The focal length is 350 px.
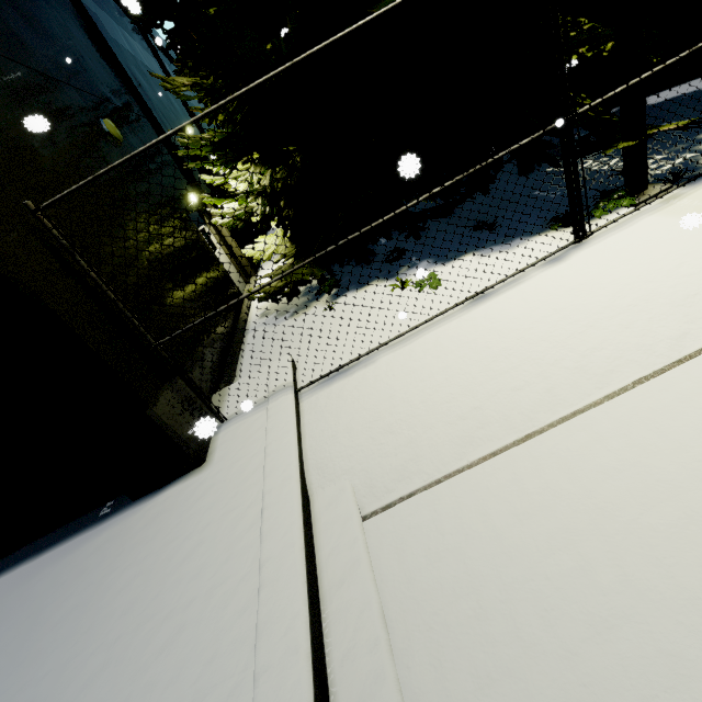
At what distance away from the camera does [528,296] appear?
4023mm

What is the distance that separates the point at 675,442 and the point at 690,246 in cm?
237

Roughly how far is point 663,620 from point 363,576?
159 centimetres

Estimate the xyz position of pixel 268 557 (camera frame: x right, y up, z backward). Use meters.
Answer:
(-0.61, -1.51, -2.57)

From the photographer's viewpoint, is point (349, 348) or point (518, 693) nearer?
point (518, 693)

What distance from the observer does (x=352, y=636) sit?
212cm

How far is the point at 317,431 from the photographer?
3740 millimetres

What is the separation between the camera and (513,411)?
2.96 metres

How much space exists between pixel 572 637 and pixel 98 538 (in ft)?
14.2

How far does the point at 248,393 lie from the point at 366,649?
344 cm

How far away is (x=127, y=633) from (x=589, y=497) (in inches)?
135

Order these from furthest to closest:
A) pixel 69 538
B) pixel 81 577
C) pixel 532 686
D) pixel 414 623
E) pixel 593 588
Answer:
pixel 69 538 > pixel 81 577 > pixel 414 623 > pixel 593 588 > pixel 532 686

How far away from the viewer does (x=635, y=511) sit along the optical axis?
6.73 feet

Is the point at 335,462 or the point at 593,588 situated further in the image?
the point at 335,462

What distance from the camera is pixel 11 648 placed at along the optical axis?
304 cm

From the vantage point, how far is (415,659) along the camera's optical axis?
1972mm

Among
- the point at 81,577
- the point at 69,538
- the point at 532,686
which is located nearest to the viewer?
the point at 532,686

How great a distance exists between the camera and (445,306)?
4.68 metres

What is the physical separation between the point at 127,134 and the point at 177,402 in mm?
6898

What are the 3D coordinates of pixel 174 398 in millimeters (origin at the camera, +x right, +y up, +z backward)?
(-2026, -549, -4039)

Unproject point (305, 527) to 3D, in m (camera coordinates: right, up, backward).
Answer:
(-0.36, -1.39, -2.76)

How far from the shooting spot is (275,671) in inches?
77.0

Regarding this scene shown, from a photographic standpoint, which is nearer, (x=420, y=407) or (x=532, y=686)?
(x=532, y=686)
